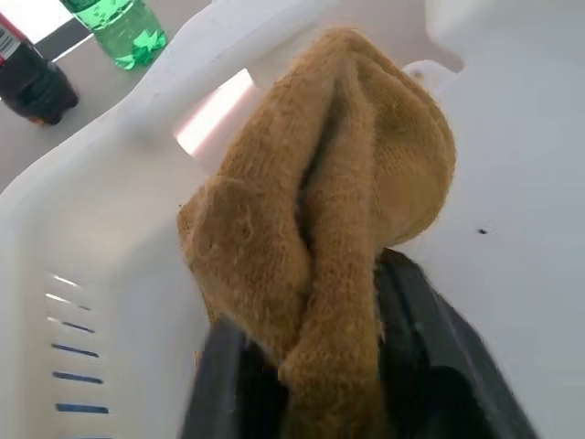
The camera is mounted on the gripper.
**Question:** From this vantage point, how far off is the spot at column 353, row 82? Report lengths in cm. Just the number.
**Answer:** 7.1

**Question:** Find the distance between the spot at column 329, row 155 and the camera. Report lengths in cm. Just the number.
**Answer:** 6.4

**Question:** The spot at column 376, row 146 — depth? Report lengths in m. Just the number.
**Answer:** 0.076

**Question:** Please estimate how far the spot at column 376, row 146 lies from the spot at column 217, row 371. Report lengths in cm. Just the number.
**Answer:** 5.3

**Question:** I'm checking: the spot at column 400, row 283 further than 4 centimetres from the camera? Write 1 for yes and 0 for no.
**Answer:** 1

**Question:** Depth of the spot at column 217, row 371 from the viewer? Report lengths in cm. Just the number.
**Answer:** 5.7

